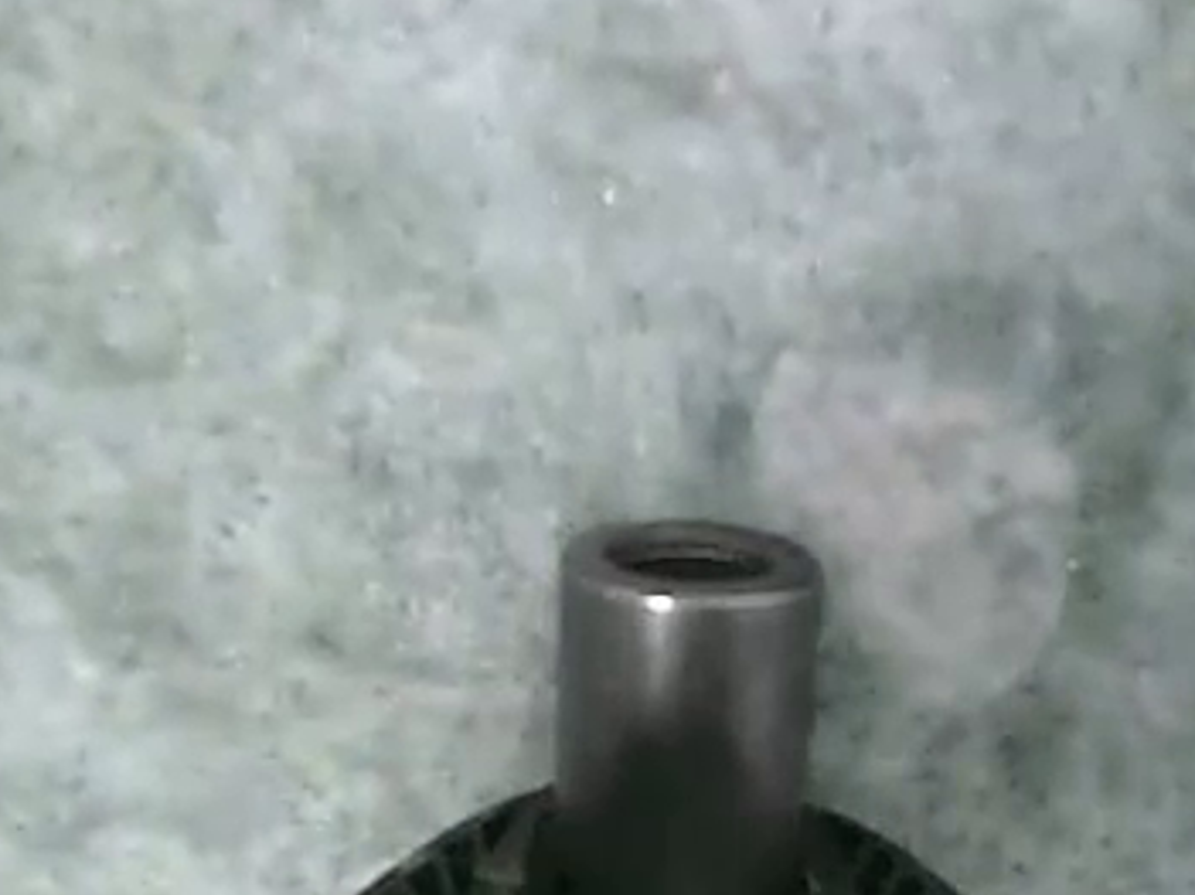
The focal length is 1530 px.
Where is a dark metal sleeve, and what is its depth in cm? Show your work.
Pixel: (689, 617)
Edges: (557, 775), (801, 793)
Size in pixels = sqrt((801 - 557)^2 + (793 - 775)^2) = 245 px
Real size ≈ 1.8 cm
Distance from the camera = focal length * real size / size in pixels = 1530 * 1.8 / 245 = 11.2 cm
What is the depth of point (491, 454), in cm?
12.8
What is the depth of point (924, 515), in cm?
12.9
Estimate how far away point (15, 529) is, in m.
0.127
